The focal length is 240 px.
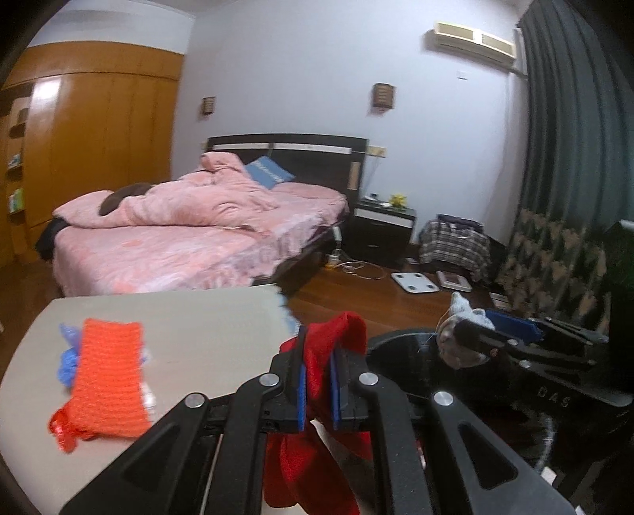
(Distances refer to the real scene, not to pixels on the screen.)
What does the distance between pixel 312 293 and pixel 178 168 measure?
2.906m

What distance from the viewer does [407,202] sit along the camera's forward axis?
2.022 m

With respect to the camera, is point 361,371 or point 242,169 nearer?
point 361,371

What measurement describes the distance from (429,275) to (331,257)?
32.66 inches

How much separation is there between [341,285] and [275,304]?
116.1 cm

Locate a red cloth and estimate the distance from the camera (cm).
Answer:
[346, 331], 10.2 cm

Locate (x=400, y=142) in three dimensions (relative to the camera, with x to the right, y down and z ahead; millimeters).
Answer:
(736, -1131, 1858)

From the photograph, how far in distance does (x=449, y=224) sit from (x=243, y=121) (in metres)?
2.376

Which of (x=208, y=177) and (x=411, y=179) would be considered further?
(x=411, y=179)

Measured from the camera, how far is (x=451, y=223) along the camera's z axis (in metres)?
1.741

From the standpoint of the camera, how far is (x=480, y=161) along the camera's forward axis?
1637 mm

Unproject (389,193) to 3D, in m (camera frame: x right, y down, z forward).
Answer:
(0.652, -0.696, 2.054)

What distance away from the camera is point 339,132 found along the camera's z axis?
6.602ft

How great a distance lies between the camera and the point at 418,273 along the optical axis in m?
1.858

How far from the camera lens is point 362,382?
0.245 ft

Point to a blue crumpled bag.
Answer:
(67, 358)

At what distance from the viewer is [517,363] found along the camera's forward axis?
91mm

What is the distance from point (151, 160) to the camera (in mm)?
2533

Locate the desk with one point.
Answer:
(206, 317)

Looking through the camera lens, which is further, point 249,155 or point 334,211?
point 249,155
